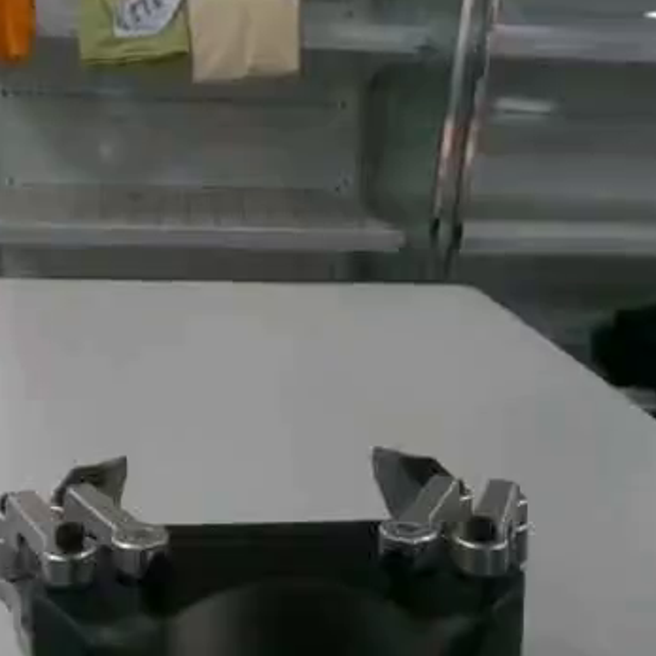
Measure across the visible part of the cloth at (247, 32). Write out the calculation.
Physical span ≈ 18.6 cm
Endpoints: (191, 32), (299, 32)
Span in the image = 299 − 191 = 108 px
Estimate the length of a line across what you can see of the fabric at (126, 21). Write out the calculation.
Physical span ≈ 18.6 cm
Endpoints: (76, 21), (186, 21)
Span in the image = 186 − 76 = 110 px
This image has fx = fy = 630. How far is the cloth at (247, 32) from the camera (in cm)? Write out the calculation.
Distance from the camera = focal length × physical span ÷ span in the image = 630 × 18.6 ÷ 108 = 108.5 cm
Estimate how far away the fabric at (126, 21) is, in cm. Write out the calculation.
Distance from the camera = focal length × physical span ÷ span in the image = 630 × 18.6 ÷ 110 = 106.5 cm
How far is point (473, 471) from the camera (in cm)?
36.1
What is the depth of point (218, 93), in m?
1.463
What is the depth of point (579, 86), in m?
1.507
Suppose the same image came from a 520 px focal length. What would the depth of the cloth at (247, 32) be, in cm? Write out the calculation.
Distance from the camera = focal length × physical span ÷ span in the image = 520 × 18.6 ÷ 108 = 89.6 cm
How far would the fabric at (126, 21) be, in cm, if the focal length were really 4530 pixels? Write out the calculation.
Distance from the camera = focal length × physical span ÷ span in the image = 4530 × 18.6 ÷ 110 = 766.0 cm
